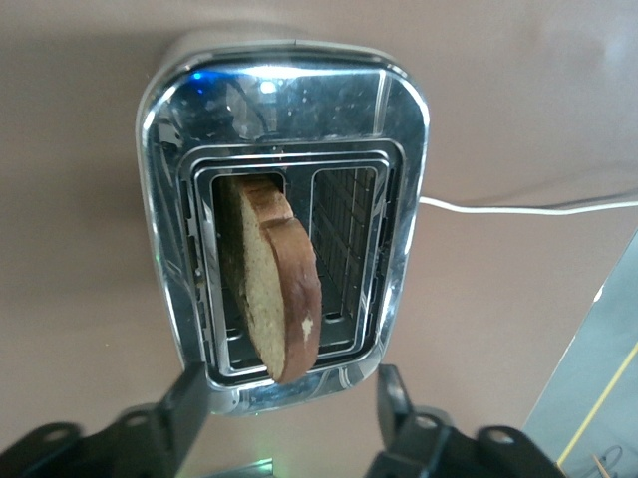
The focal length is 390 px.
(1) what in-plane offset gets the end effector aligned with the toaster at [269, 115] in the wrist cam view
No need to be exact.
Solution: For the TCP to aim directly at the toaster at [269, 115], the required in-plane correction is 0.01 meters to the left and 0.12 meters up.
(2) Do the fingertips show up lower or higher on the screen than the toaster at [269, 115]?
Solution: The fingertips are lower in the image.
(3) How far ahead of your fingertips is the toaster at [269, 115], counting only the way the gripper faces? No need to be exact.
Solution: The forward distance from the fingertips along the gripper's pointing direction to the toaster at [269, 115] is 0.03 meters.
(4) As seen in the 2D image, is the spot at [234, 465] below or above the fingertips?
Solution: In the 2D image, the spot at [234, 465] is below the fingertips.
